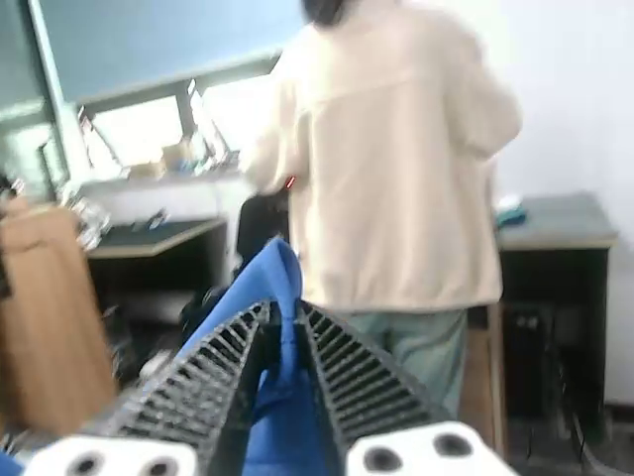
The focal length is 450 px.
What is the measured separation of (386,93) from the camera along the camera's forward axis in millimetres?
740

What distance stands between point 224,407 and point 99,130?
2.644 metres

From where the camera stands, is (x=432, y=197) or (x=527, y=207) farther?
(x=527, y=207)

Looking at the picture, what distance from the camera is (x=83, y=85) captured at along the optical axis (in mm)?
2363

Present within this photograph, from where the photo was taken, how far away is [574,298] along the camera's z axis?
1.207m

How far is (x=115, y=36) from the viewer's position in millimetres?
2186

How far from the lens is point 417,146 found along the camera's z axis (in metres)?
0.745

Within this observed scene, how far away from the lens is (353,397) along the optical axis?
9.1cm

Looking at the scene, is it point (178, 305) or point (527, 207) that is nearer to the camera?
point (527, 207)

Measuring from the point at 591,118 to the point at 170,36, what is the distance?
1714 millimetres

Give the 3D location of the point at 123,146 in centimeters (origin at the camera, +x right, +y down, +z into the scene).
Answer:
(-98.6, -45.1, 236.5)

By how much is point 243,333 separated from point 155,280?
2040 millimetres

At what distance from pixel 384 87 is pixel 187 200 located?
156.0cm

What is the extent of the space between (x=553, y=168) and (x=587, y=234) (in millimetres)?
424

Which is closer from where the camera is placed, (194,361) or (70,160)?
(194,361)

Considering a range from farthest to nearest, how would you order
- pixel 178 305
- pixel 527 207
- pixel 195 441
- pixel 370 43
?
pixel 178 305
pixel 527 207
pixel 370 43
pixel 195 441

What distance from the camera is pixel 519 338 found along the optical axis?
1267mm

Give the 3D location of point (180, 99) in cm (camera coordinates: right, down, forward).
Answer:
(-61.5, -62.4, 212.0)

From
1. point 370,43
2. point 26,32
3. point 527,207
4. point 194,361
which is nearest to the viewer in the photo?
point 194,361

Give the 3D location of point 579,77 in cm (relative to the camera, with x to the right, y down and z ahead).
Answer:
(78.1, -45.2, 131.9)

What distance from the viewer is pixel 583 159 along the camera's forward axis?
136.4 cm

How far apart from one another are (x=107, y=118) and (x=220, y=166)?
2.606 feet

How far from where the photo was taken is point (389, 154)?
764 millimetres
